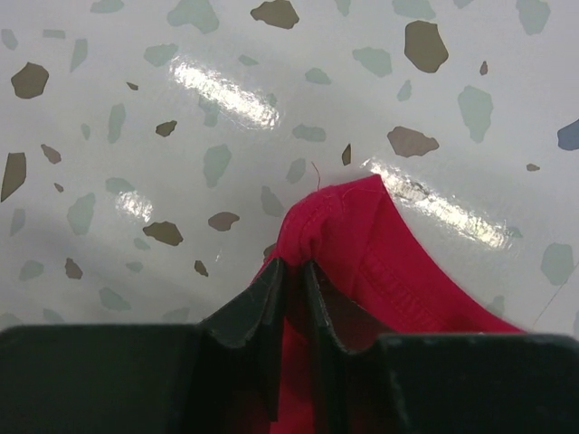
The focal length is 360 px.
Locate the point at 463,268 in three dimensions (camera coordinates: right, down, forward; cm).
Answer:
(7.3, 2.0, 15.5)

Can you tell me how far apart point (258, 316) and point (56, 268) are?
0.141 meters

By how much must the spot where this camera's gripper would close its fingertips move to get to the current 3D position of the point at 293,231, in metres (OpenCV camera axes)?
(0.000, -0.015, -0.005)

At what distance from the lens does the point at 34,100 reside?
0.526 feet

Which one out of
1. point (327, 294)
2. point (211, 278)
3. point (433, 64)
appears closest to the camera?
point (327, 294)

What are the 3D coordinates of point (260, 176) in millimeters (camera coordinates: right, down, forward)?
(-16, -20, 157)

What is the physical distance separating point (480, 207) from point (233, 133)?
110mm

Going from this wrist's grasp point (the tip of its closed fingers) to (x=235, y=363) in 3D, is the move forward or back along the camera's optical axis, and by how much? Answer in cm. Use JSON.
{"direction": "back", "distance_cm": 10.4}

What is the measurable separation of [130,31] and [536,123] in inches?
6.85

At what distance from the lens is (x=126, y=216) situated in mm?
166

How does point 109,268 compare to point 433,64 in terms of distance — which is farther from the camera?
point 109,268

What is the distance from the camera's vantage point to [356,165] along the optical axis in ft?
0.498

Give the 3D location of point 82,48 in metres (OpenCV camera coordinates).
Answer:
(-0.094, -0.077, 0.154)

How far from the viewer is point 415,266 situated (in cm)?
15.4

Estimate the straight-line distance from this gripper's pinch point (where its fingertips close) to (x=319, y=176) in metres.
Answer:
0.040

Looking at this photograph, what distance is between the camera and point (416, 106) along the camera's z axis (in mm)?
145

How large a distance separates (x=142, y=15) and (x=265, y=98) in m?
0.063

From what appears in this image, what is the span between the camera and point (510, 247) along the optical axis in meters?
0.151

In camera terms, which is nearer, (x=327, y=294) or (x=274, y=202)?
(x=327, y=294)

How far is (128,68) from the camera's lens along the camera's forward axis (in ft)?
0.505

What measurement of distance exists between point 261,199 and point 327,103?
0.050 m

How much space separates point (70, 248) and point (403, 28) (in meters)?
0.180

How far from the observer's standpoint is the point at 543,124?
142mm

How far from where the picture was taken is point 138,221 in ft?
0.543

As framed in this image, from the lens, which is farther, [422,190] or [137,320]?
[137,320]

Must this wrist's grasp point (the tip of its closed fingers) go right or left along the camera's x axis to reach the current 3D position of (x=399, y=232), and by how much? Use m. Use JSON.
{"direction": "right", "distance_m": 0.045}

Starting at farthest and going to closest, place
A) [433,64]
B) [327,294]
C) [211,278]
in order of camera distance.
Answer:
[211,278] > [433,64] > [327,294]
